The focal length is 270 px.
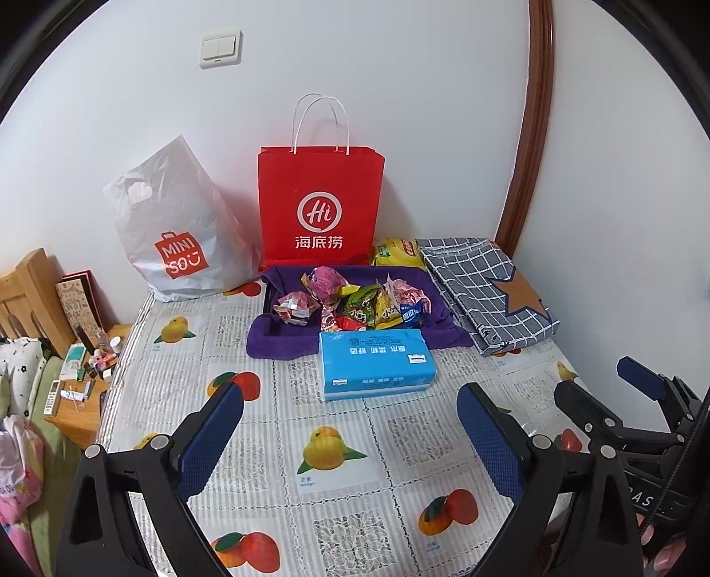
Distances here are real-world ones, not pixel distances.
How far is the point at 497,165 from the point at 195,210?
749 millimetres

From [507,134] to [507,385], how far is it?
2.144 ft

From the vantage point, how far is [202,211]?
0.388 metres

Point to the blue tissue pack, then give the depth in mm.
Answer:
(376, 362), 354 mm

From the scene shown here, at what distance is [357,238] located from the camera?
1.773ft

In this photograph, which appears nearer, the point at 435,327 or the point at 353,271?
the point at 435,327

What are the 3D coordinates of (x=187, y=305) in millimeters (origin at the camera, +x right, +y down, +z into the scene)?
(-328, -6, 481)

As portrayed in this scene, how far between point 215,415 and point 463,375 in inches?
16.35

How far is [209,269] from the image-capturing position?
1.529ft

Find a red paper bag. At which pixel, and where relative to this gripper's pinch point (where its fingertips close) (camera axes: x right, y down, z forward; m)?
[321, 206], offset (-0.053, -0.225, 0.354)

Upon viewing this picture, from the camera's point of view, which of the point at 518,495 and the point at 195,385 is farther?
the point at 195,385

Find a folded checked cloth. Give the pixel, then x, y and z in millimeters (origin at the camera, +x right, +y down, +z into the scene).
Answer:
(483,293), at (303, -33, 564)

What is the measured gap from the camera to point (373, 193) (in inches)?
18.87

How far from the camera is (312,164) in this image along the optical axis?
427mm

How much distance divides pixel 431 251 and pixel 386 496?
0.515m

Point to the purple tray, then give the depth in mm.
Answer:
[284, 337], 397 mm

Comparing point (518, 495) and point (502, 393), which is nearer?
point (518, 495)

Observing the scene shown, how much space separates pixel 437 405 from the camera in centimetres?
37.2

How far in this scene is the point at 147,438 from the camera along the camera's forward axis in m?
0.269

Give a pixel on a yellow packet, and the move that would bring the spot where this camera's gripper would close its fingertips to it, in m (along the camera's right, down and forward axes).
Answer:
(392, 253), offset (0.100, -0.162, 0.488)

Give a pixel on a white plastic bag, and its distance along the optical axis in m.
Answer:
[177, 231], 0.392 m

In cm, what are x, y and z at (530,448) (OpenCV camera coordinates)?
(5.6, 4.3, 6.2)

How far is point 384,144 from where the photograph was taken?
0.538 metres
